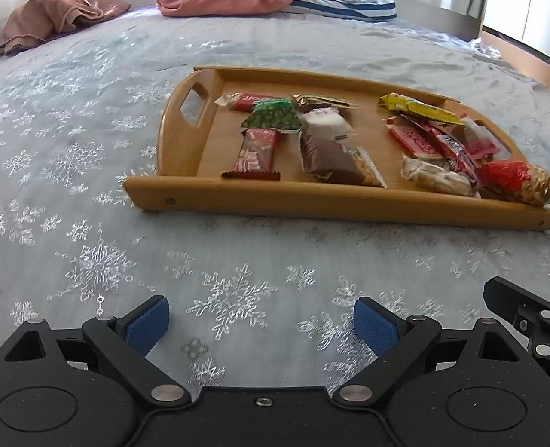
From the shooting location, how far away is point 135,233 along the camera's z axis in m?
0.19

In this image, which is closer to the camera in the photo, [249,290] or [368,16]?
[249,290]

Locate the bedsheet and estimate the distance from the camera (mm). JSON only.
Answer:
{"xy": [51, 175], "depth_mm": 222}

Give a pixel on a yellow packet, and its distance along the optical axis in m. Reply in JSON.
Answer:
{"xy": [418, 108], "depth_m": 0.300}

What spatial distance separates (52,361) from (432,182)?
0.860 ft

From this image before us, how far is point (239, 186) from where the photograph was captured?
19.6cm

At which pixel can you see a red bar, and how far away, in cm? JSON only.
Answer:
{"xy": [255, 154], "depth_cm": 22.6}

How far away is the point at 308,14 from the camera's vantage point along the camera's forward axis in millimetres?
1027

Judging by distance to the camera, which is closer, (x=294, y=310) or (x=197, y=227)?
(x=294, y=310)

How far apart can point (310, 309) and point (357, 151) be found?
158 mm

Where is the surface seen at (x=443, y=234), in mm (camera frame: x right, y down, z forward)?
(125, 8, 214)

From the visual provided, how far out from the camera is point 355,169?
0.23 meters

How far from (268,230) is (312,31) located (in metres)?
0.77

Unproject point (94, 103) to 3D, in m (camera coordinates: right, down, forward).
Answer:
(-0.217, -0.146, 0.324)

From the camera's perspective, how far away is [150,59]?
465 mm

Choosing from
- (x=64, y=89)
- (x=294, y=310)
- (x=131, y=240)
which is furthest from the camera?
(x=64, y=89)

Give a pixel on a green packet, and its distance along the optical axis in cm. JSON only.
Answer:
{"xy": [272, 117], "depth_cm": 26.5}

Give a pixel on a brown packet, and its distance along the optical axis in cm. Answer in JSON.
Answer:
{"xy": [328, 158], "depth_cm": 22.7}

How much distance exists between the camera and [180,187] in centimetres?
19.4

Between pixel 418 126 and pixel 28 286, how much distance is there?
0.37 m

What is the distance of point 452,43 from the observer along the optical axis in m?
1.01

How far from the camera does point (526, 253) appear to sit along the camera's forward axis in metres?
0.21

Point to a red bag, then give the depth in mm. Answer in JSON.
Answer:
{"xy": [517, 182], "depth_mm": 217}
